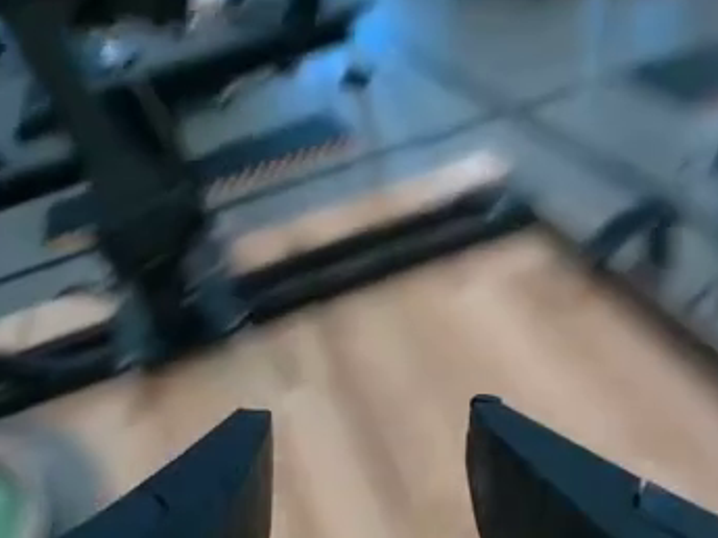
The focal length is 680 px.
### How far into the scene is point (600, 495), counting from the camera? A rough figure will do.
The distance between the lens and point (600, 495) is 7 cm.

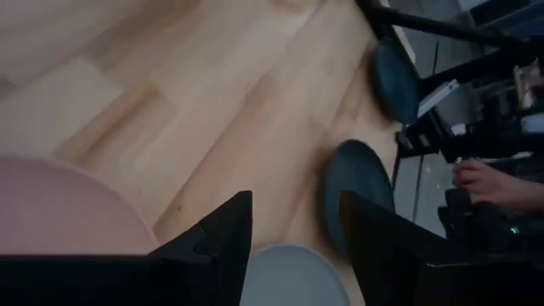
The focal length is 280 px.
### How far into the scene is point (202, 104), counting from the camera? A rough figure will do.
The distance between the lens and point (202, 104) is 29 cm.

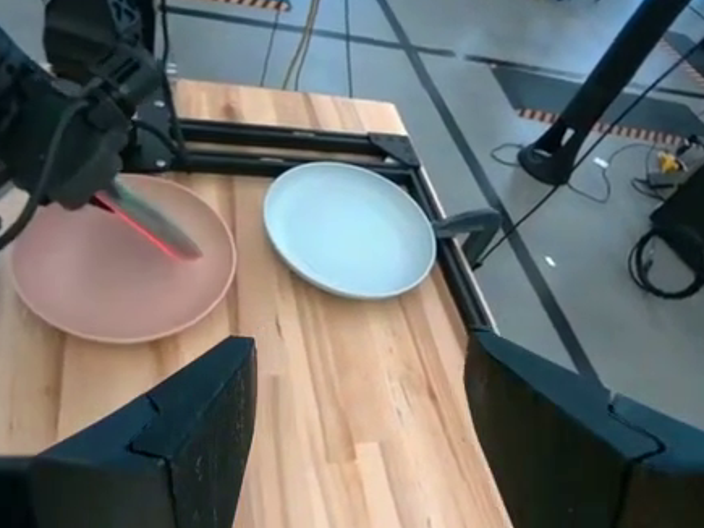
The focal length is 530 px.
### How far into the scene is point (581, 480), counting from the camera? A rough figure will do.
The distance between the lens and point (581, 480) is 7 cm.

